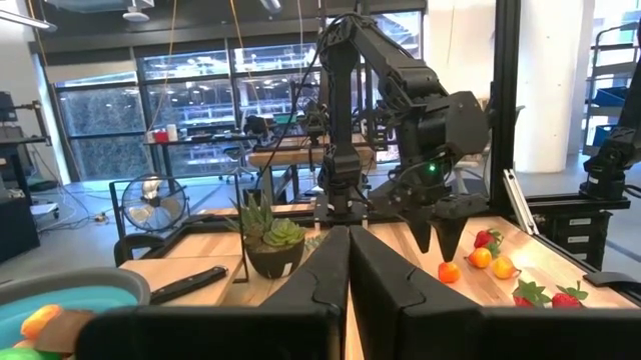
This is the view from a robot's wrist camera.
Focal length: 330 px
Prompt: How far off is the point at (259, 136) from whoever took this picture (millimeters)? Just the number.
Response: 3507

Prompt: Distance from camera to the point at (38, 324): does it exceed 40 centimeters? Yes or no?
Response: no

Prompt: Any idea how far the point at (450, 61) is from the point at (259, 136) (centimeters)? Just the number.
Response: 247.4

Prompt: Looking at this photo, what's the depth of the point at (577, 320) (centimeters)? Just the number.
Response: 3.4

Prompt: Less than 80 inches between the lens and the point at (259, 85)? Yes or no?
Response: no

